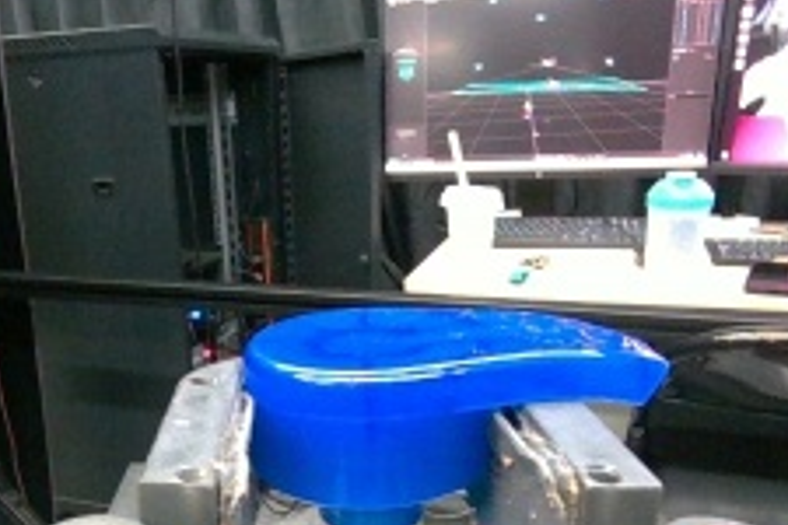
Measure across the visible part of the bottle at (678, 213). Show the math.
Physical size ≈ 13.9 cm
Endpoints: (675, 269), (681, 171)
Size in pixels = √((681 - 675)² + (269 - 171)²) = 98 px
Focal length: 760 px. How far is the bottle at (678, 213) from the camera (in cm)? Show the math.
Distance from the camera = focal length × physical size / size in pixels = 760 × 13.9 / 98 = 107.8 cm
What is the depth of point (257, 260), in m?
2.10
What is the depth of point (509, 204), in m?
1.63
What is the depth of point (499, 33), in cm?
139.8
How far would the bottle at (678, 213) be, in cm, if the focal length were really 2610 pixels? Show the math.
Distance from the camera = focal length × physical size / size in pixels = 2610 × 13.9 / 98 = 370.2 cm
